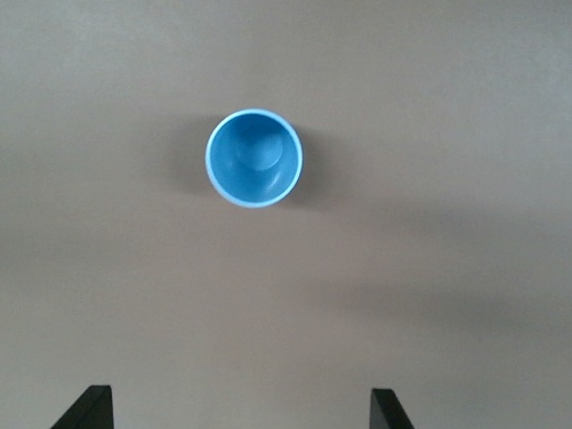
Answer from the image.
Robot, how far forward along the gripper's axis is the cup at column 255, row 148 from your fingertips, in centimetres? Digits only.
30.9
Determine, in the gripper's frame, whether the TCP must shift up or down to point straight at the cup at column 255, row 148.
up
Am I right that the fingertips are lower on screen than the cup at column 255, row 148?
yes
